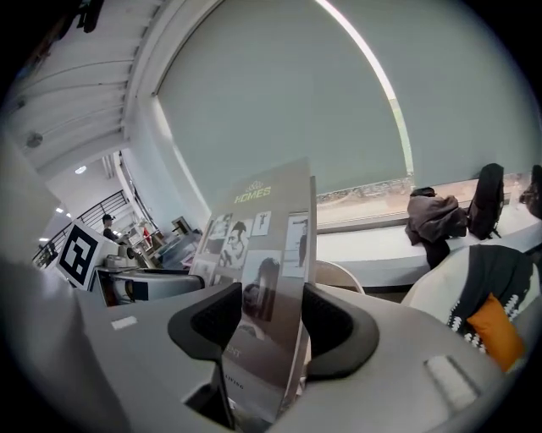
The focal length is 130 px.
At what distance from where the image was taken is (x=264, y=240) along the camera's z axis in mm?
124

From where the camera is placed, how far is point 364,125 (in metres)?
0.46

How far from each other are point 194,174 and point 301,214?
142.9 centimetres

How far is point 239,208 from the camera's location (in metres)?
0.15

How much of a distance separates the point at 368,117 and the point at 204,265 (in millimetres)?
829

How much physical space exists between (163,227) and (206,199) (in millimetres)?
1727

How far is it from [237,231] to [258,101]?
0.85 m

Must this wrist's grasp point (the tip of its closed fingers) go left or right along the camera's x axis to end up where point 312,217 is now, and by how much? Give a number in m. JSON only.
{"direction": "right", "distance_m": 0.047}

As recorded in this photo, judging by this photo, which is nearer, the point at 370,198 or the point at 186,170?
the point at 370,198

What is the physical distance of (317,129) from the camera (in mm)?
576

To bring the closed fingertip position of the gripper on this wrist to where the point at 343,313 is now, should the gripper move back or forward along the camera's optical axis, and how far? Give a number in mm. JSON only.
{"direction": "back", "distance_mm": 51}

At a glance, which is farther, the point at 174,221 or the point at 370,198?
the point at 174,221

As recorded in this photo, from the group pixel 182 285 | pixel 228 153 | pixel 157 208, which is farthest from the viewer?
pixel 157 208

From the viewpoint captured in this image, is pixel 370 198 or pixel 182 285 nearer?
pixel 182 285

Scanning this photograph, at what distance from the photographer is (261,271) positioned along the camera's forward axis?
11.3cm

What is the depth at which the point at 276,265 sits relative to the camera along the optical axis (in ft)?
0.36

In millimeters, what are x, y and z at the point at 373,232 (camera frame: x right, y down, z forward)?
(713, 90, 761)

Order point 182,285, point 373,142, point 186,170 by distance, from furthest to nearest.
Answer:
point 186,170 > point 373,142 > point 182,285

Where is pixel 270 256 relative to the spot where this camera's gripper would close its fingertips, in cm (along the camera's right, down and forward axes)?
(0.7, -1.9, 0.9)

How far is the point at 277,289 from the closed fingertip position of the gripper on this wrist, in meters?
0.01

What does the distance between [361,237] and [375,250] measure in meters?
0.16

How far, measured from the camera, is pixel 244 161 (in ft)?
2.86

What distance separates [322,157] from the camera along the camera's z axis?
0.64 m

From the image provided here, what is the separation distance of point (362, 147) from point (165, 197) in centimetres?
203.9

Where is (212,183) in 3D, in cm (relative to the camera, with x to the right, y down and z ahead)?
(-54.9, -33.6, 113.6)

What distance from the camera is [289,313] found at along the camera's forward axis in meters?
0.09

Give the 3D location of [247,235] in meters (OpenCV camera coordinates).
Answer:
(-0.024, 0.017, 0.133)
